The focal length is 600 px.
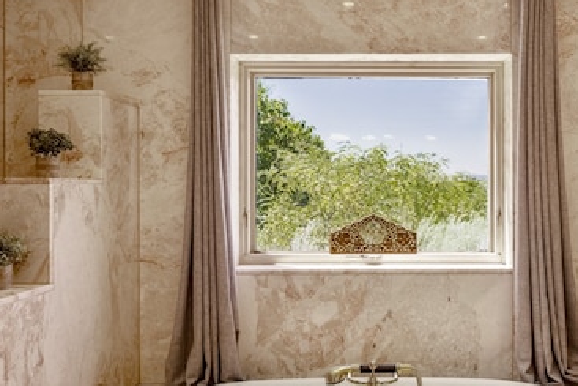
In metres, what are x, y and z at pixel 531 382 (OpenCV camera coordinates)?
(1.06, 0.83, 2.49)

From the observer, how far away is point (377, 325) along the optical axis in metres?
2.72

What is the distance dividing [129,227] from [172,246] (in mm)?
205

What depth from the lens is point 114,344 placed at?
2708 millimetres

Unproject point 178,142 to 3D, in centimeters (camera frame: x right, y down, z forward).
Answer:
(-50, -23, 291)

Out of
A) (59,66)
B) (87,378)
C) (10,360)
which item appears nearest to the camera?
(10,360)

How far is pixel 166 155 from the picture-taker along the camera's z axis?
9.57ft

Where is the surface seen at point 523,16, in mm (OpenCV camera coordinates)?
(1042, -784, 2599)

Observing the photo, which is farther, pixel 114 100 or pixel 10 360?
pixel 114 100

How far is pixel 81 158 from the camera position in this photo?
2590 millimetres

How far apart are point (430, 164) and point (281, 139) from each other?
2.49 feet

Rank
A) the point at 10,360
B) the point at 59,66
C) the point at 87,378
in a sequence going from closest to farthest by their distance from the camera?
the point at 10,360
the point at 87,378
the point at 59,66

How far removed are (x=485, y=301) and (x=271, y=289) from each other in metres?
0.99

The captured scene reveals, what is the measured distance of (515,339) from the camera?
255cm

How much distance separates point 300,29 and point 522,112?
1.08 metres

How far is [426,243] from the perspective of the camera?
2931 millimetres

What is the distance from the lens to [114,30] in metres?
2.97

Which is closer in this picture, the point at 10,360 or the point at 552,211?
the point at 10,360

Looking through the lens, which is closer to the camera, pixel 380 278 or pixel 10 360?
pixel 10 360

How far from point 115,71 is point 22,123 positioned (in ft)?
1.63

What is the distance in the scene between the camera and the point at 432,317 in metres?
2.69

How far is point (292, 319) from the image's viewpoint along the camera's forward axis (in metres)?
2.78

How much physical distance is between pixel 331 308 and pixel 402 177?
0.75m
